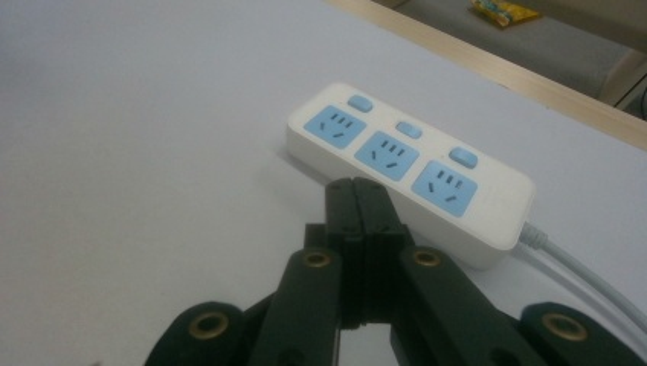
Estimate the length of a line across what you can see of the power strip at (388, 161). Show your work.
Physical span ≈ 16.4 cm
Edge pixels: (295, 111), (519, 232)
Span in pixels = √((519 − 295)² + (232 − 111)²) = 255 px
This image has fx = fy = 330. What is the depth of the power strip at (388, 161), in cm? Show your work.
Depth = focal length × physical span / span in pixels = 330 × 16.4 / 255 = 21.2 cm
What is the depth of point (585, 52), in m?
1.916
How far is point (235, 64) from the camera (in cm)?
31.8
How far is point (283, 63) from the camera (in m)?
0.327
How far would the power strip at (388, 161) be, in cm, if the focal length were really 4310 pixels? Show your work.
Depth = focal length × physical span / span in pixels = 4310 × 16.4 / 255 = 277.2 cm
